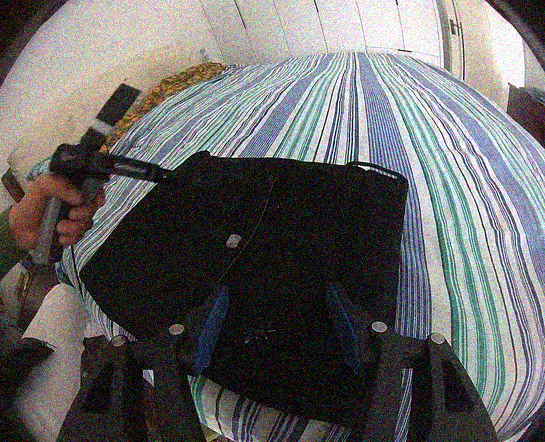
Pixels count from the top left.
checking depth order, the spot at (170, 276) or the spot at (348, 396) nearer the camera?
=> The spot at (348, 396)
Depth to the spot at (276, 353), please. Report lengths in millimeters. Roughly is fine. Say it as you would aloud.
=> One hundred sixteen millimetres
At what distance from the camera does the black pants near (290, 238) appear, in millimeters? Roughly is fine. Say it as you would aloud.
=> One hundred sixty-four millimetres
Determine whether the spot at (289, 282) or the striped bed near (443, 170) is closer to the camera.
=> The spot at (289, 282)
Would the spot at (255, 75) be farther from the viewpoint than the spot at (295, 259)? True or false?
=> True
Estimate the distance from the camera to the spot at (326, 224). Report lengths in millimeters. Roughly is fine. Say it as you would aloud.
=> One hundred sixty-three millimetres
